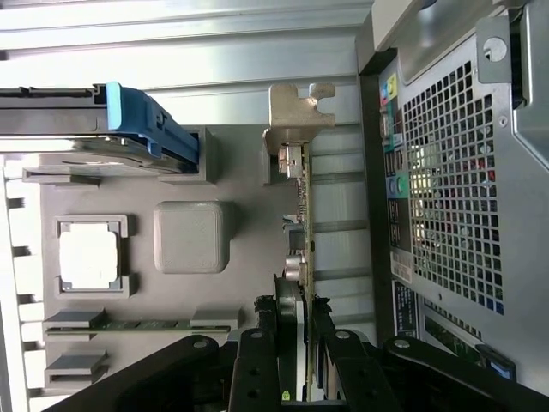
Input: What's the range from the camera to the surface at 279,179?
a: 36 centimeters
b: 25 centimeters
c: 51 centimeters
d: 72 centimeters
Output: b
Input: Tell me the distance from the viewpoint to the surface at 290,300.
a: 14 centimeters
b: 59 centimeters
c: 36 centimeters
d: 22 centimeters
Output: a
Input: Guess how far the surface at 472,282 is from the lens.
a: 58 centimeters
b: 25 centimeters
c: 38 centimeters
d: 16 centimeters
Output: d
